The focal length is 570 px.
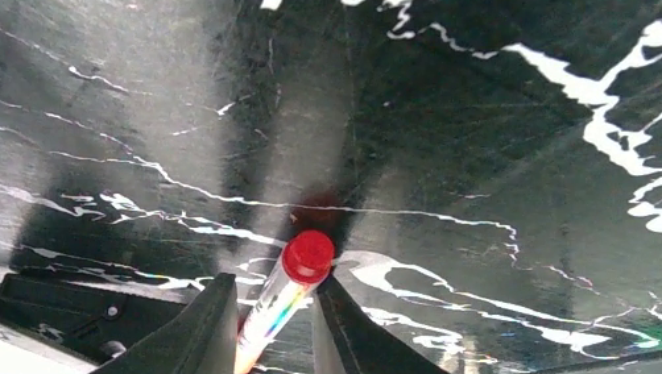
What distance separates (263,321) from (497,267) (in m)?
0.06

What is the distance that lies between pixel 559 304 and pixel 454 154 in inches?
3.05

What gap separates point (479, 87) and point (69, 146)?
0.07 m

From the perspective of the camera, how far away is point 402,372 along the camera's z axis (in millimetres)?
81

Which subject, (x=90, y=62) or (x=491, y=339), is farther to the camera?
(x=491, y=339)

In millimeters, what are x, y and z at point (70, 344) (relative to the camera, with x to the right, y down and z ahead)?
(-61, 37, 126)

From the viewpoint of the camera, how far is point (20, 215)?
0.13 m

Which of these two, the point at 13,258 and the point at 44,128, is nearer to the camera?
the point at 44,128

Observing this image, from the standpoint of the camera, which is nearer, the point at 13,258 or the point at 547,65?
the point at 547,65

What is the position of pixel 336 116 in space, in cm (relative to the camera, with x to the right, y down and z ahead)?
(0.1, -1.0, 8.4)

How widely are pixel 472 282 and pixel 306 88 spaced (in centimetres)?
8.0

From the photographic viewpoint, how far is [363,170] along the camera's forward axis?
0.321 feet

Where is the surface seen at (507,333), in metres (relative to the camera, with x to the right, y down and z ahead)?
(0.053, 0.045, 0.176)

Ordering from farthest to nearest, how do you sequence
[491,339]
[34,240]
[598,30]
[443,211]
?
[491,339] > [34,240] > [443,211] > [598,30]

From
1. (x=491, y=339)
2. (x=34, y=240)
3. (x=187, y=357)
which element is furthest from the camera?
(x=491, y=339)

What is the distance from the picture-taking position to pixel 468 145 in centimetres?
8.8

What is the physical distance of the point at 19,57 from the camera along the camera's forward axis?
0.256ft

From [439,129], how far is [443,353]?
14.4 centimetres

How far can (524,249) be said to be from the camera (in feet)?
0.39

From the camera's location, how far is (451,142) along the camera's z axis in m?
0.09

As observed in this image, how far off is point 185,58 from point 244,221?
2.05 inches

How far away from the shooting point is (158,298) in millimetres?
184

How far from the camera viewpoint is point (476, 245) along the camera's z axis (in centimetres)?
12.0
